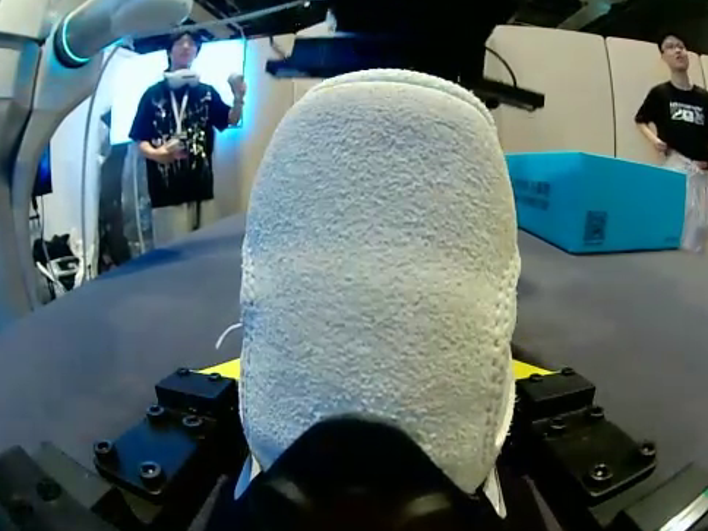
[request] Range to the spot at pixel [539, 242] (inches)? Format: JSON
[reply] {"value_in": 16.1}
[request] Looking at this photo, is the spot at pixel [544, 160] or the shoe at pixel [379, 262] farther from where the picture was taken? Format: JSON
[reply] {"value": "spot at pixel [544, 160]"}
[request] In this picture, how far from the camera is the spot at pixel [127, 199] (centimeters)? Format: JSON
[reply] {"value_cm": 189.0}
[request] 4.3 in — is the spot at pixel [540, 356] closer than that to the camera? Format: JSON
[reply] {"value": false}
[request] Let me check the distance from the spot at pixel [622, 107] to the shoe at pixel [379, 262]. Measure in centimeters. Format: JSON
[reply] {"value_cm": 224.9}
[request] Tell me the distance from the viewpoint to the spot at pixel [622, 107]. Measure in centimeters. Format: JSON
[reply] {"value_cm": 119.0}
